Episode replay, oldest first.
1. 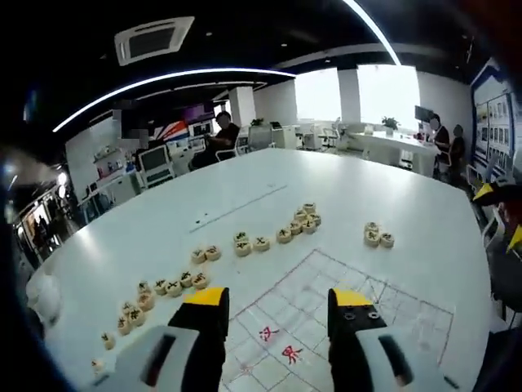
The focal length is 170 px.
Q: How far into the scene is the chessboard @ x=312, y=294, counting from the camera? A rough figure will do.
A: That's 0.2 meters.
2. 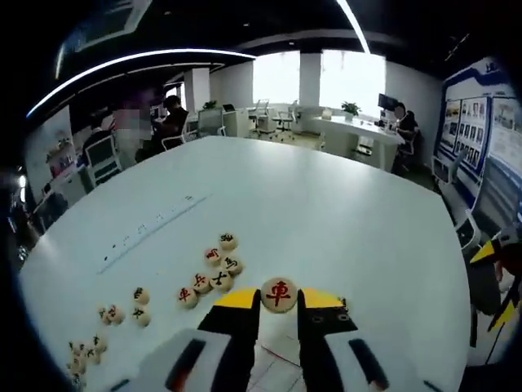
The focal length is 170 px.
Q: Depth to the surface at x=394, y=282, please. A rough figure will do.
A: I'd say 0.2 meters.
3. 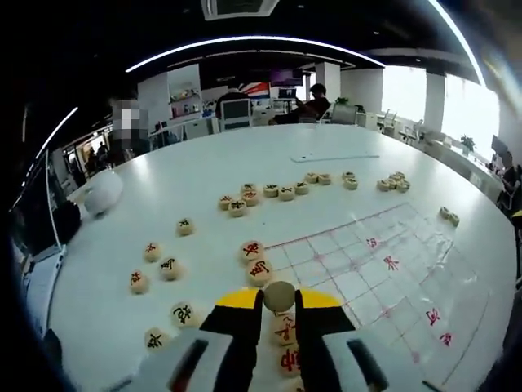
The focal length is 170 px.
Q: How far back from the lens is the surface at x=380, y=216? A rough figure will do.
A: I'd estimate 0.2 meters.
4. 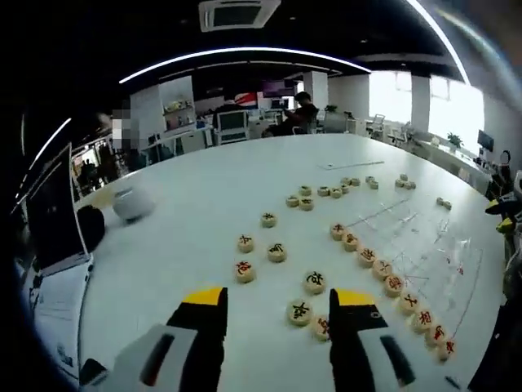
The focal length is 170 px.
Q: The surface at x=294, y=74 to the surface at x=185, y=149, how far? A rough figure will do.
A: It comes to 5.2 meters.
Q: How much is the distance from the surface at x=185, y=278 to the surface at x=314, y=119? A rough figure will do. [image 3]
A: They're about 2.4 meters apart.
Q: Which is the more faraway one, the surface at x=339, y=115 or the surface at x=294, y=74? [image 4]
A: The farther one is the surface at x=294, y=74.
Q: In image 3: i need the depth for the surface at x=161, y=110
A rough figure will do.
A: 3.0 meters, roughly.
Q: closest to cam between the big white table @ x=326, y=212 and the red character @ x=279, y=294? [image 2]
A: That would be the red character.
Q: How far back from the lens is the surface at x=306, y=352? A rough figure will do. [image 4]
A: It's roughly 0.1 meters from the lens.
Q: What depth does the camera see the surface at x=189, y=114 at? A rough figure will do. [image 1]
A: 2.4 meters.
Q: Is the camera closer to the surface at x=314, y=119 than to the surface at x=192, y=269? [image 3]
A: no
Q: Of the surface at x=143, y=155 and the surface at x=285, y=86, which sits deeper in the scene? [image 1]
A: The surface at x=285, y=86 sits farther back.
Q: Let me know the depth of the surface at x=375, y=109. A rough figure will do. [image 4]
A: 3.9 meters from the camera.
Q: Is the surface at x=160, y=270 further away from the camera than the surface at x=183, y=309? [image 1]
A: yes
